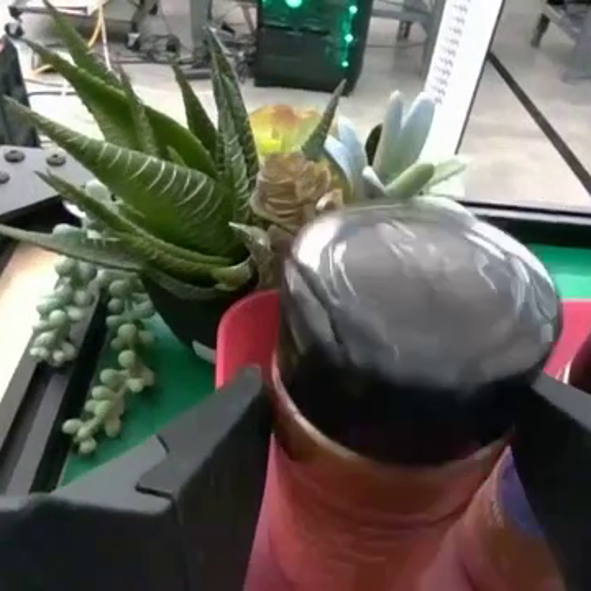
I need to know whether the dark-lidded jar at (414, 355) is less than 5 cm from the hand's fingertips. Yes.
